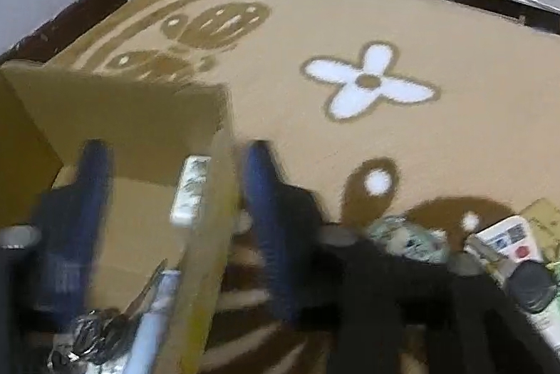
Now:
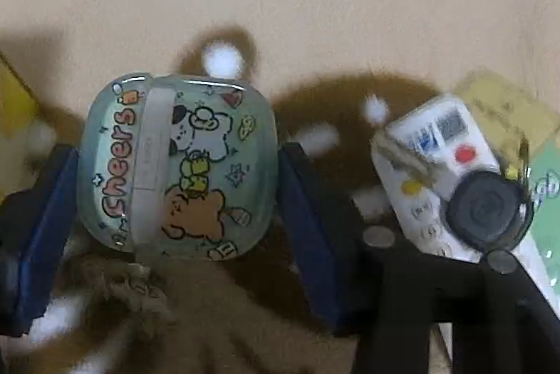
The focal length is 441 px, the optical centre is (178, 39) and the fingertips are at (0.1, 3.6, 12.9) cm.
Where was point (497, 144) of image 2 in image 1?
[543, 246]
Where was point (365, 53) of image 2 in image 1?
[469, 183]
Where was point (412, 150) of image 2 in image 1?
[490, 247]
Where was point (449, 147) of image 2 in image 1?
[513, 246]
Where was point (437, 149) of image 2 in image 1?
[505, 247]
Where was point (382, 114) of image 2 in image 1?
[474, 224]
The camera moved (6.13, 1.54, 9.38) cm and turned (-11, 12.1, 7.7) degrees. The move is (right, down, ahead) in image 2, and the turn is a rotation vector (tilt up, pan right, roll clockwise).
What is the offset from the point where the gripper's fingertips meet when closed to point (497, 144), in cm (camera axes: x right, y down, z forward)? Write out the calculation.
Match in image 1: (543, 246)
Lens distortion: too large to triangulate
Estimated depth ≈ 12.9 cm
Right of the camera ≈ 11.9 cm
Down from the camera ≈ 3.9 cm
Offset = (right, down, depth) - fingertips = (11.9, 3.9, 12.9) - (0.1, 3.6, 12.9) = (11.8, 0.3, 0.0) cm
Between the fingers? no
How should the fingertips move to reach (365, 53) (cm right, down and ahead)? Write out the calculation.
Match in image 1: (469, 183)
Lens distortion: too large to triangulate
Estimated depth ≈ 19.1 cm
Right of the camera ≈ 8.7 cm
Down from the camera ≈ 0.7 cm
Offset = (right, down, depth) - fingertips = (8.7, 0.7, 19.1) - (0.1, 3.6, 12.9) = (8.6, -2.9, 6.2) cm
Between the fingers? no
